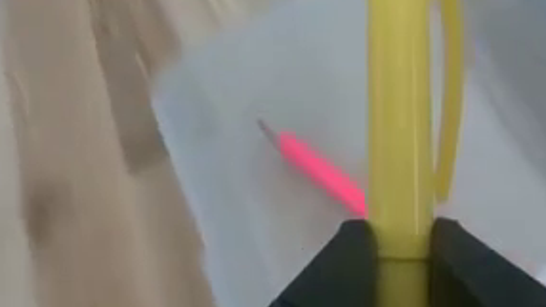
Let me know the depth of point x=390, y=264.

approx. 9.8 centimetres

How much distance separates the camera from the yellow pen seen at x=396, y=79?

approx. 10.3 centimetres

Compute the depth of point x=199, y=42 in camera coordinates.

approx. 26.4 centimetres

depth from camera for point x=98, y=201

approx. 24.2 centimetres

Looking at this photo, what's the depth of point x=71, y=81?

approx. 27.5 centimetres

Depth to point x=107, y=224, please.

approx. 23.7 centimetres

